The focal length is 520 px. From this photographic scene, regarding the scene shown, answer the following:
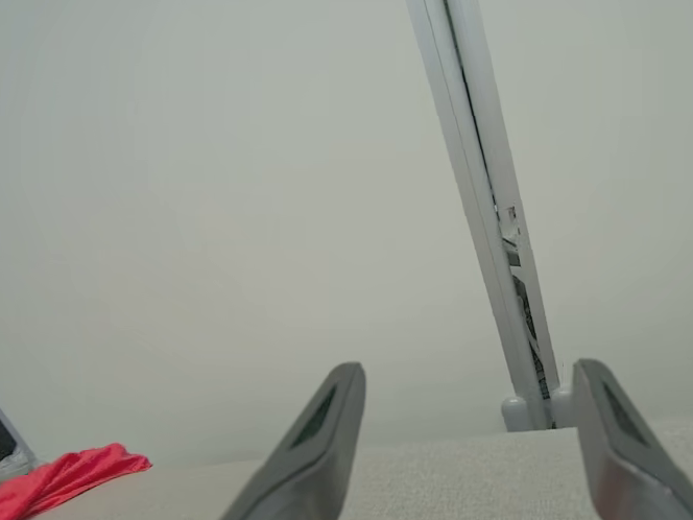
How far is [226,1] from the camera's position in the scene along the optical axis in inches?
24.24

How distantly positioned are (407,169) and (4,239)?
627mm

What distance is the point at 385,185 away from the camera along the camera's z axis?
2.063 ft

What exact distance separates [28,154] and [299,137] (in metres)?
0.392

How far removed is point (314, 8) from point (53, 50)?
34.3 cm

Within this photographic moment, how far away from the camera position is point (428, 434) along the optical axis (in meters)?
0.735

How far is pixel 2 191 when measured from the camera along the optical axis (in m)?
0.835

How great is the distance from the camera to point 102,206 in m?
0.784

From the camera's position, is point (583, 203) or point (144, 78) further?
point (144, 78)

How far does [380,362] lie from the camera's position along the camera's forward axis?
0.719 metres

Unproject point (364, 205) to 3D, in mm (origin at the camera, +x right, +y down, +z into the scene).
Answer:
(23, -66, 647)

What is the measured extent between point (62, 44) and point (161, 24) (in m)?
0.141

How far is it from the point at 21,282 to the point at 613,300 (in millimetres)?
865

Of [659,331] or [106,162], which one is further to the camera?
[106,162]

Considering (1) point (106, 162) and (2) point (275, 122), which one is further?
(1) point (106, 162)

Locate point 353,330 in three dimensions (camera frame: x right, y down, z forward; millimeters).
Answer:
(9, 96, 717)

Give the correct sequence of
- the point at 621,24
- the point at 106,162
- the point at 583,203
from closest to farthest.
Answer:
1. the point at 621,24
2. the point at 583,203
3. the point at 106,162

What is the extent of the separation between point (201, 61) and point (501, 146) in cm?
35.8

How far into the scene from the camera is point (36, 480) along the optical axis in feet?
2.057

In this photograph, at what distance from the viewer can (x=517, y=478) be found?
0.352 metres

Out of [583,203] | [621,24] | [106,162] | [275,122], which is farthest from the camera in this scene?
[106,162]

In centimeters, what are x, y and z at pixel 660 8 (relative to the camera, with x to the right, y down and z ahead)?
(29.5, -24.2, 45.4)

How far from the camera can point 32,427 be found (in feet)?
3.416
